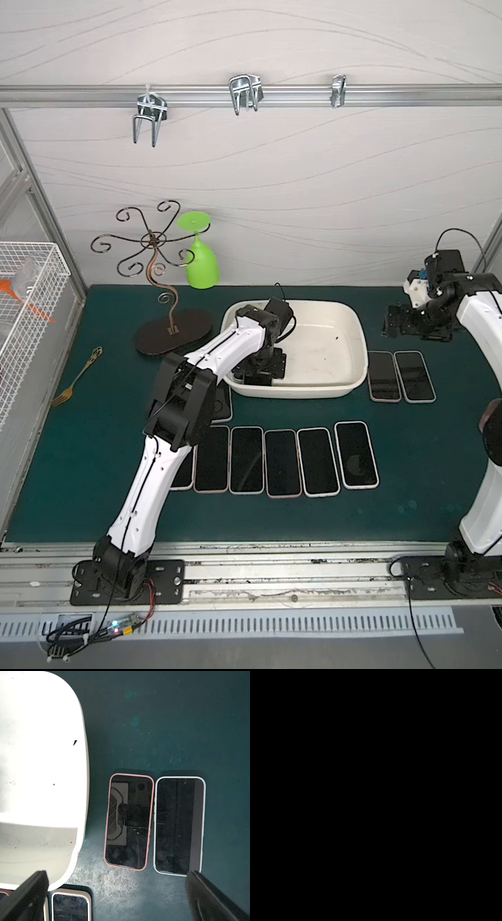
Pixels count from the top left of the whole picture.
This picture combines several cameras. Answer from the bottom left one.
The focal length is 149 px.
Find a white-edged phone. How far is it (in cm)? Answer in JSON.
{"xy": [179, 825], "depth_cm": 24.8}
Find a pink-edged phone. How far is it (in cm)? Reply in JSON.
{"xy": [128, 821], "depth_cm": 25.8}
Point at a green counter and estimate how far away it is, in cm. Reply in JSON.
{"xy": [241, 735], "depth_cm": 23.1}
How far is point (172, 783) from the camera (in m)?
0.246
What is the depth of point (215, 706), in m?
0.235
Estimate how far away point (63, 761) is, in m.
0.276
